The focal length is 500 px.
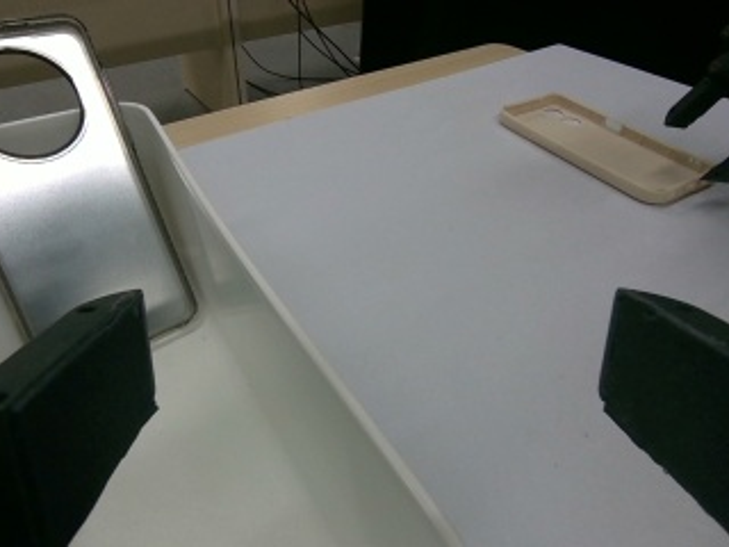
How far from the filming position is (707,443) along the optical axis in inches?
2.99

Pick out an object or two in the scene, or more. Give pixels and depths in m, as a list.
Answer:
- white tray (231, 377): 0.240 m

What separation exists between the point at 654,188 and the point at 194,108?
1.911 meters

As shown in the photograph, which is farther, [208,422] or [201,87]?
[201,87]

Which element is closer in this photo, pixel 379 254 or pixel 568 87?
pixel 379 254

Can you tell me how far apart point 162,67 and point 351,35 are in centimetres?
95.4

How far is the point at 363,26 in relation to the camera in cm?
149.3

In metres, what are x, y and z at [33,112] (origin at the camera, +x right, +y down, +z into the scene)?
(-1.376, -0.667, 1.965)

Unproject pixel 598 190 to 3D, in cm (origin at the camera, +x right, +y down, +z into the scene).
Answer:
(17.9, -6.4, 38.9)

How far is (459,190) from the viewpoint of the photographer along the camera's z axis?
381mm

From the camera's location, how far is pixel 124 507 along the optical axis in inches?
7.52

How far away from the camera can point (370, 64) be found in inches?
62.17

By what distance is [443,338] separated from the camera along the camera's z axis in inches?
10.54

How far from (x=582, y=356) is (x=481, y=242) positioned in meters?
0.101

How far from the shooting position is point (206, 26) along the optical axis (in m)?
1.540

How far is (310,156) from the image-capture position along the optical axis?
0.410m

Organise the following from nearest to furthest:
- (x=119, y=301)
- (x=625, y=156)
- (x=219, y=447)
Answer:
(x=119, y=301) → (x=219, y=447) → (x=625, y=156)

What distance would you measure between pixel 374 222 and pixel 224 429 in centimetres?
17.7
